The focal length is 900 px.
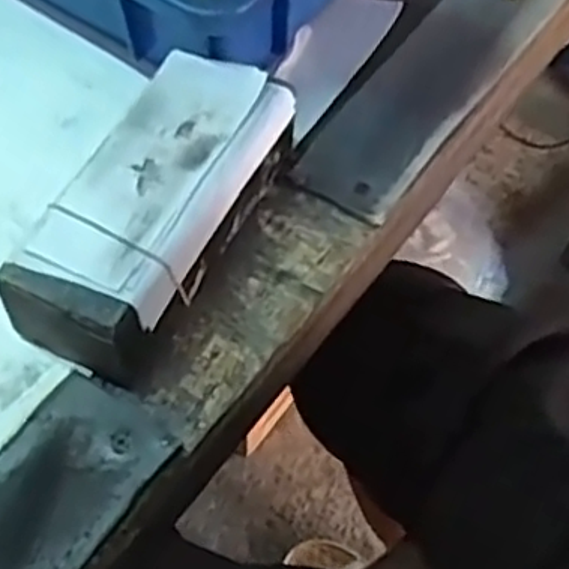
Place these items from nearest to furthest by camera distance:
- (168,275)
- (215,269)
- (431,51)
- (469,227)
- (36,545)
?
(36,545) → (168,275) → (215,269) → (431,51) → (469,227)

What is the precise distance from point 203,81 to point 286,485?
0.721 meters

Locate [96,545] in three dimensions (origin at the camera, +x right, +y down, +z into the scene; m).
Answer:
(-0.069, 0.096, 0.318)

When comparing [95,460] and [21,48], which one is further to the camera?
[21,48]

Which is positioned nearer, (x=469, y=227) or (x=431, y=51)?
(x=431, y=51)

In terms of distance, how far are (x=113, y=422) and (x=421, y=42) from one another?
26.8cm

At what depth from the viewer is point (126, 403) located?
0.358 m

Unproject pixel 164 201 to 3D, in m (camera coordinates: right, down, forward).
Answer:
(-0.050, -0.034, 0.371)

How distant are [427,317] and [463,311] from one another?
0.024m

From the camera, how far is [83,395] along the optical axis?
357 millimetres

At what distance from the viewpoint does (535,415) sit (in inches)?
19.18

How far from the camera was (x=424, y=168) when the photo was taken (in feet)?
1.443

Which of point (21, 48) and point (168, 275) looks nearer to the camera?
point (168, 275)

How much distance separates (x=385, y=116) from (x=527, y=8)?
114 millimetres

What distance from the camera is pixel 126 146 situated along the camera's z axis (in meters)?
0.389

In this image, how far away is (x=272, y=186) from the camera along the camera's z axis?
43.6 cm

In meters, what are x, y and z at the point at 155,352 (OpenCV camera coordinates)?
(-0.056, 0.029, 0.382)

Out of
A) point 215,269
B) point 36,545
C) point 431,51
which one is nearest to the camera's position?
point 36,545

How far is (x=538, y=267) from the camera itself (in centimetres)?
125.8

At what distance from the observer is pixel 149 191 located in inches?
14.68

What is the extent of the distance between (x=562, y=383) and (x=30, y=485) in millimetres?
303

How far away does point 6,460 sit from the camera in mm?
335

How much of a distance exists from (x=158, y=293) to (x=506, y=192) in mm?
1049
